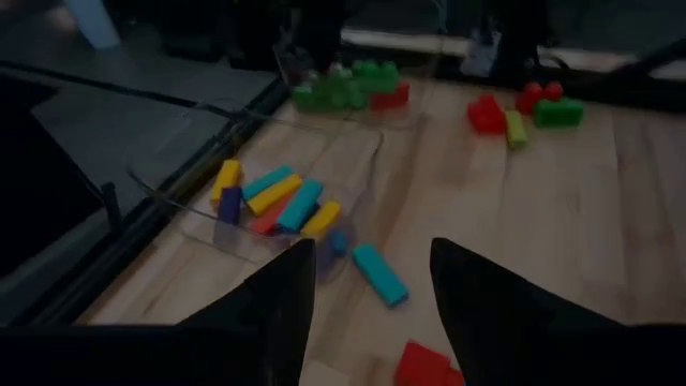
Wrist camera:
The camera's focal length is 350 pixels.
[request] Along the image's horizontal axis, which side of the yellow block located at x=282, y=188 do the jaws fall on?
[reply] right
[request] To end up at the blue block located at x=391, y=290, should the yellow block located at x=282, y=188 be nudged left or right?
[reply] right
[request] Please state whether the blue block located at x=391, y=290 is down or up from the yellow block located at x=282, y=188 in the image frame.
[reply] down
